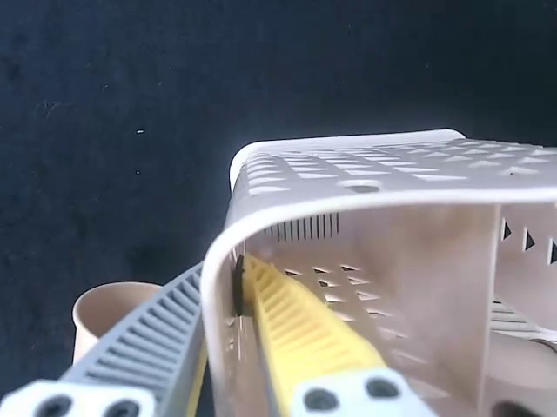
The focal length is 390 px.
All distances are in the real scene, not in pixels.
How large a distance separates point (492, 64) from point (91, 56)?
234mm

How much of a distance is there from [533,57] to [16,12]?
0.304 metres

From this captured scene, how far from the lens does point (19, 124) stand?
0.236 meters

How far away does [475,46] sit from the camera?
0.758 ft

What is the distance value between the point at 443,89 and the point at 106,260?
0.225m

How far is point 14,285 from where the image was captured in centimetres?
24.0

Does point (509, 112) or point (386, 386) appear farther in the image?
point (509, 112)

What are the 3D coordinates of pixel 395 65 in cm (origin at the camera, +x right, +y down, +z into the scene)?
(7.4, -8.0, 23.2)

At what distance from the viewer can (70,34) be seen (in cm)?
23.2

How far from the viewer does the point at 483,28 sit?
23.0 centimetres

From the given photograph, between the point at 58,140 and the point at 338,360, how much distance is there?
21.9 centimetres

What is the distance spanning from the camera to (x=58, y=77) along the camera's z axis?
234mm

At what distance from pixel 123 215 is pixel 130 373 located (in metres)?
0.173

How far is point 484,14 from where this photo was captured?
230 mm

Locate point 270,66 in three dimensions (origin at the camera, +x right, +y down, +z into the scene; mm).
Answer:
(1, -80, 233)

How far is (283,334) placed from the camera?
9.5cm

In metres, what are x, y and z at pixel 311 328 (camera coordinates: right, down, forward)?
(0.010, 0.030, 0.096)

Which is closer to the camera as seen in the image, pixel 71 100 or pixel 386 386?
pixel 386 386

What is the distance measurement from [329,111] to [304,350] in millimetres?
172

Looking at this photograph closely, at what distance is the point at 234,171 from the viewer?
0.777 ft
